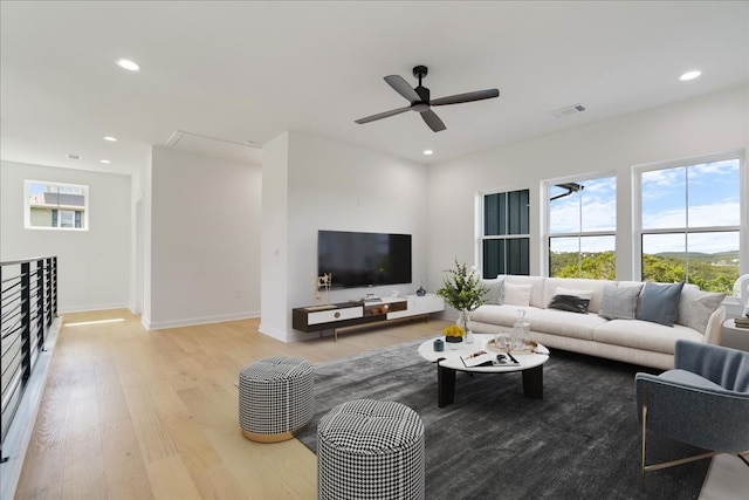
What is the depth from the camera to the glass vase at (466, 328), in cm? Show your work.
Edges: (463, 309), (467, 343)
Physical size across the view ≈ 32.4 cm
Size in pixels = √((467 − 463)² + (343 − 309)²) = 34 px
Focal length ≈ 350 px
Distance = focal length × physical size ÷ size in pixels = 350 × 32.4 ÷ 34 = 333.5 cm
